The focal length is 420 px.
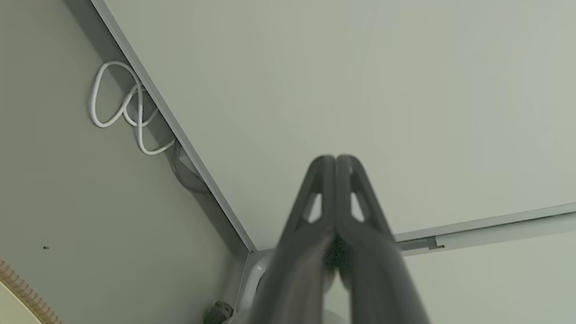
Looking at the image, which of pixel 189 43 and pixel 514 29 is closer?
pixel 514 29

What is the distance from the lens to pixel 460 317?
101.8 centimetres

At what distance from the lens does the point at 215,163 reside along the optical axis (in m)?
0.866

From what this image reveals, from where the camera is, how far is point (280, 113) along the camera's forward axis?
2.517ft

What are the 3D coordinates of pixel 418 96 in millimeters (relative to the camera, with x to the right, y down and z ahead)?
(226, -114, 695)

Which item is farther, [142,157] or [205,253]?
[205,253]

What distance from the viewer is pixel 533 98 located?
655mm

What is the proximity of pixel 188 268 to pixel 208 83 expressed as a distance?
0.383 m

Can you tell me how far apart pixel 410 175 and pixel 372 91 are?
20.1 cm

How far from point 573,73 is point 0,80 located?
85.6 cm

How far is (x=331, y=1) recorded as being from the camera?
628mm

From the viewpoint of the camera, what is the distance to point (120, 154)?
77.8 centimetres

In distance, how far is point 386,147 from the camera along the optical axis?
2.524ft

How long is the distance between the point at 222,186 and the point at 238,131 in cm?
15.0

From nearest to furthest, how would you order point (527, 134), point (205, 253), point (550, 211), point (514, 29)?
1. point (514, 29)
2. point (527, 134)
3. point (550, 211)
4. point (205, 253)

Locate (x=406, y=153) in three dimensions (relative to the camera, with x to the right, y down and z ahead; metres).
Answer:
(0.225, -0.016, 0.768)

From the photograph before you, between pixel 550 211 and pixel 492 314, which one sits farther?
pixel 492 314

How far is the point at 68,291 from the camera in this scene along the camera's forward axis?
0.633 meters

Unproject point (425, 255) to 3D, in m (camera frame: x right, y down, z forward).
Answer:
(0.310, 0.213, 0.918)

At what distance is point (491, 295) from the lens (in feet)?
3.117

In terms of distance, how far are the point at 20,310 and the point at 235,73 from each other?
457 millimetres

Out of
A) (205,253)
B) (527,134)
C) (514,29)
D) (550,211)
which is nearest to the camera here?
(514,29)

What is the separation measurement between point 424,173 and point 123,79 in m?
0.605
